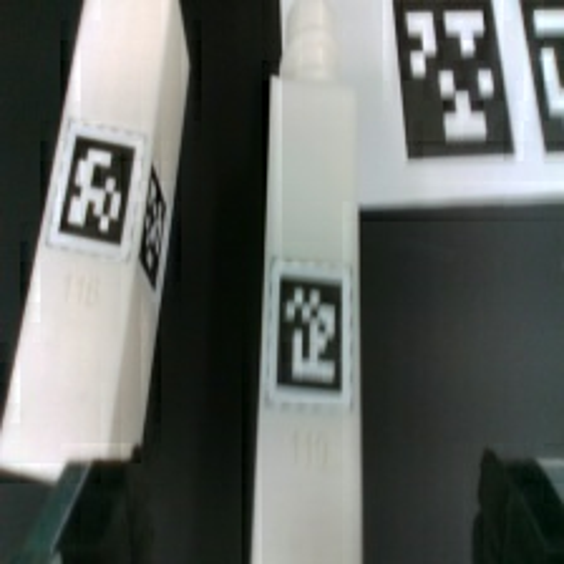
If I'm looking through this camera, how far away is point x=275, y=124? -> Around 13.8 cm.
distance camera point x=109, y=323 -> 12.2 cm from the camera.
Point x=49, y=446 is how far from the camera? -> It's roughly 11.4 cm from the lens.
